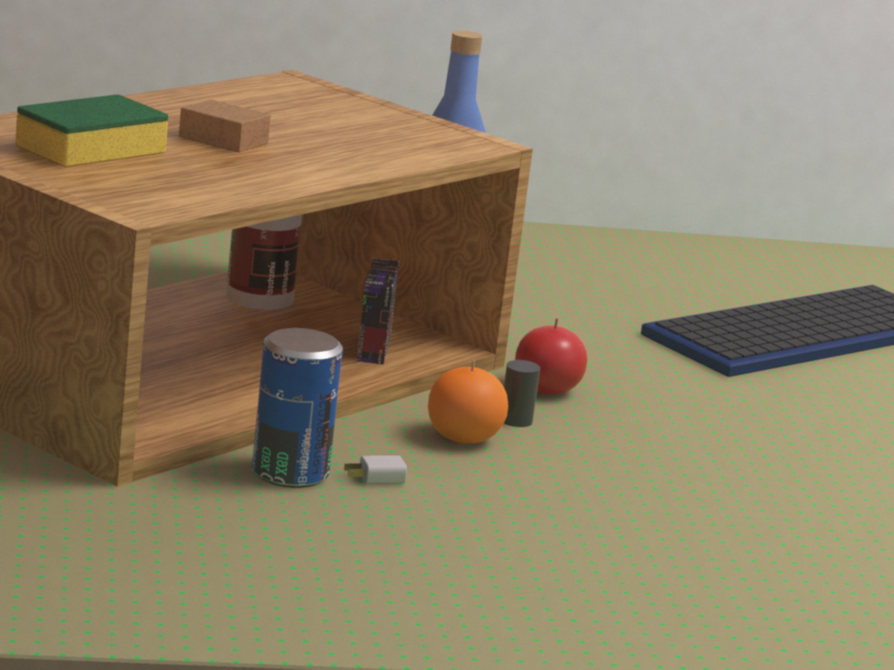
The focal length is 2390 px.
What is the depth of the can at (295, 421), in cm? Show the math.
Actual span ≈ 13.3 cm
Endpoints: (289, 486), (304, 329)
Span in the image = sqrt((304 - 289)^2 + (486 - 329)^2) = 158 px
Distance = focal length * actual span / span in the image = 2390 * 13.3 / 158 = 201.2 cm
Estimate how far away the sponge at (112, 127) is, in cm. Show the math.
Actual span ≈ 13.1 cm
Endpoints: (16, 139), (166, 121)
Span in the image = sqrt((166 - 16)^2 + (139 - 121)^2) = 151 px
Distance = focal length * actual span / span in the image = 2390 * 13.1 / 151 = 207.3 cm
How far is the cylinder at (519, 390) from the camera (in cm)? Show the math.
Actual span ≈ 6.2 cm
Endpoints: (515, 426), (524, 360)
Span in the image = sqrt((524 - 515)^2 + (426 - 360)^2) = 67 px
Distance = focal length * actual span / span in the image = 2390 * 6.2 / 67 = 221.2 cm
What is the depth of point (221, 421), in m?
2.09
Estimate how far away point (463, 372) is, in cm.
213.1
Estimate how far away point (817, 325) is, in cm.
253.3
